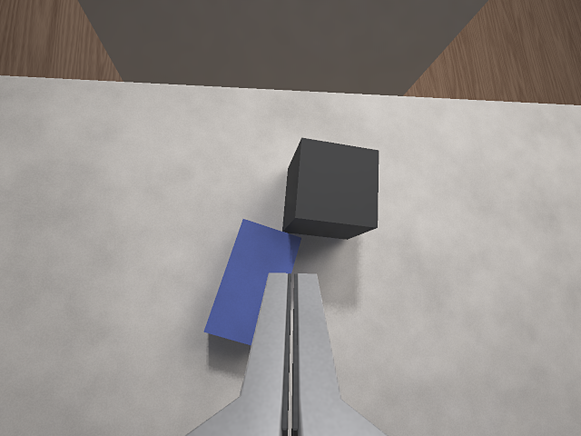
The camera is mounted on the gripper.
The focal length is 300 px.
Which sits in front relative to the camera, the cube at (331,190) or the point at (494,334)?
the cube at (331,190)
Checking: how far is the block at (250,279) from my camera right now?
~7.1in
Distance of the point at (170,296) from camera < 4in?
no
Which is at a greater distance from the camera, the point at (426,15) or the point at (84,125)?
the point at (426,15)
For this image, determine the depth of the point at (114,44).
~24.7in
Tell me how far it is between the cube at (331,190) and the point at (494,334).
~7.0in
